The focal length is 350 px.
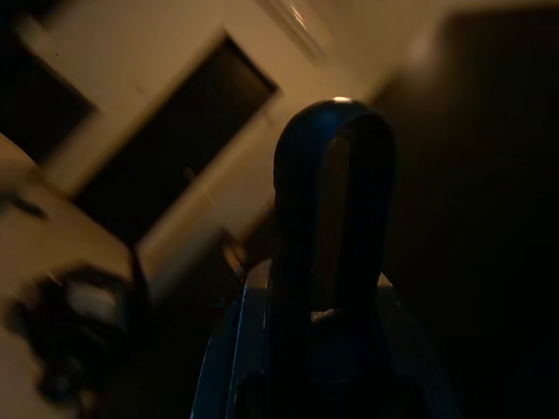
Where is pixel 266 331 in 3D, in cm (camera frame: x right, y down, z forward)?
(-0.2, 2.6, 7.3)

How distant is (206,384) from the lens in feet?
0.220

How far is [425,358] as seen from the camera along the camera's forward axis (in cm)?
7.0

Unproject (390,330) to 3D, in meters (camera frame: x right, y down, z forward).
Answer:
(0.024, 0.026, 0.074)

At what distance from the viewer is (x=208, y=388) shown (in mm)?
66

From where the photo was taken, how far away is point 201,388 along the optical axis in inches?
2.64

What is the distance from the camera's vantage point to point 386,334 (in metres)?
0.073

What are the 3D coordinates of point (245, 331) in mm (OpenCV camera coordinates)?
(-7, 27, 75)

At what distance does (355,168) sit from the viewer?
0.073 meters

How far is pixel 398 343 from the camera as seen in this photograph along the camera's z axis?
2.82 inches

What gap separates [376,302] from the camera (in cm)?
8.0

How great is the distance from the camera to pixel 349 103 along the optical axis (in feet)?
0.228
